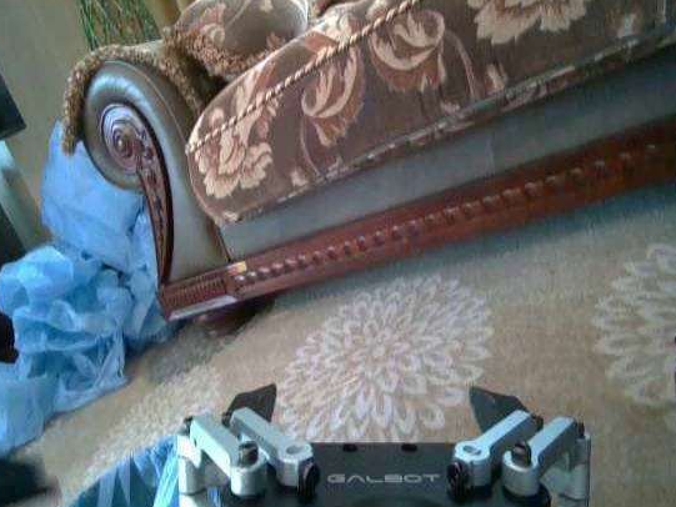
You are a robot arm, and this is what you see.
How much farther pixel (171, 9) is than pixel (276, 124) from the camera: 73 inches.
From the viewpoint of this photo, pixel (551, 101) is 28 inches away.
In camera coordinates, pixel (15, 244) has a depth of 81 inches.
